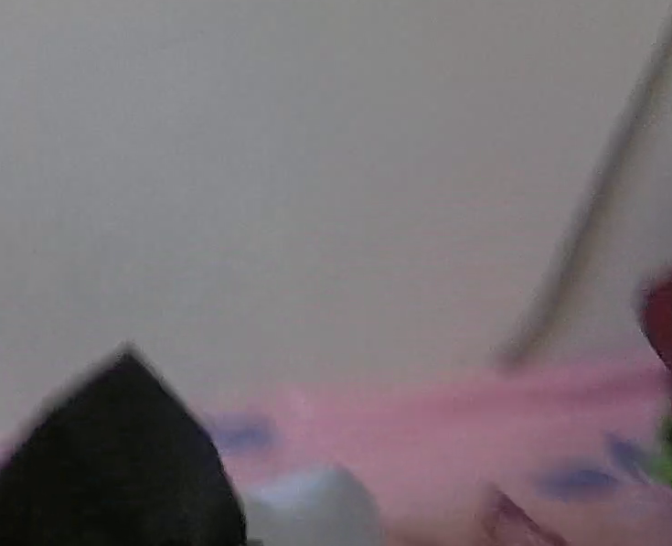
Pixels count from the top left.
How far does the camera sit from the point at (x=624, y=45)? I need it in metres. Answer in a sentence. Relative to the camera, the point at (x=624, y=45) sits at a depth of 0.316 m.
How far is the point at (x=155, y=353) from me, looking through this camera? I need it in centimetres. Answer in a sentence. The point at (x=155, y=353) is at a depth of 37.0 cm.
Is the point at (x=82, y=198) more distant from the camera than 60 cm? no
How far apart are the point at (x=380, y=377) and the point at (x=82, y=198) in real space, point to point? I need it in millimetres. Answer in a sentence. The distance separating the point at (x=380, y=377) and the point at (x=82, y=198) is roughly 187 mm.
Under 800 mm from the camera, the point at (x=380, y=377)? yes
